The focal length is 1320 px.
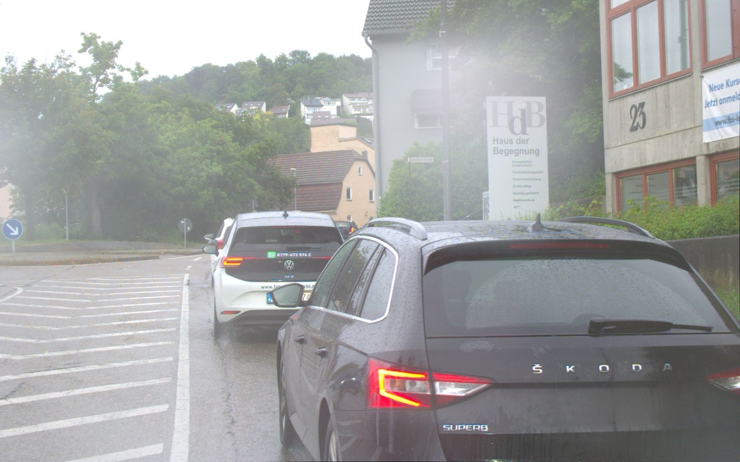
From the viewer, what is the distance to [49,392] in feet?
37.1

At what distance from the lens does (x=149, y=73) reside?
220 ft

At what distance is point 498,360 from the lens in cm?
464

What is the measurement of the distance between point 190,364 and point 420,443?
9.18 metres

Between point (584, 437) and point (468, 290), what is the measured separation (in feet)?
2.08

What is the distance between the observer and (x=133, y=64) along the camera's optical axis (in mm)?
67641

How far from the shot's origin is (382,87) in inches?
1800

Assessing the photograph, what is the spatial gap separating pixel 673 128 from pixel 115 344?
12.8m

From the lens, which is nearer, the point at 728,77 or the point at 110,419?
the point at 110,419

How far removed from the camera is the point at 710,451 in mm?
4471

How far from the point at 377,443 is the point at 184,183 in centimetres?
6793

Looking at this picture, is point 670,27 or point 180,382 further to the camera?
point 670,27

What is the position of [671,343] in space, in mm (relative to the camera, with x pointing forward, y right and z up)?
(4448, 1025, -394)

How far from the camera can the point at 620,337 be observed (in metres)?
4.56

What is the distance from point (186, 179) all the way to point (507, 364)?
68.0 m

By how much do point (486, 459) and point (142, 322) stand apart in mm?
14583

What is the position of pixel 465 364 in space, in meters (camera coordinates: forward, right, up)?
(4.56, 0.34, -0.48)

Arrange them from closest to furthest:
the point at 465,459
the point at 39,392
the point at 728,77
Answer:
the point at 465,459 < the point at 39,392 < the point at 728,77

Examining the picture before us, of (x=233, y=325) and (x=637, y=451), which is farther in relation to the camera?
(x=233, y=325)

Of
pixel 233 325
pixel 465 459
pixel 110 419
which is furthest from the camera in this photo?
pixel 233 325

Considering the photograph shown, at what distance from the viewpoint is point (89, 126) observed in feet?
184

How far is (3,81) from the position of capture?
5624 cm

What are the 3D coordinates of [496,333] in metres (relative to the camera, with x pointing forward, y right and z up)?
(4.48, 0.44, -0.36)
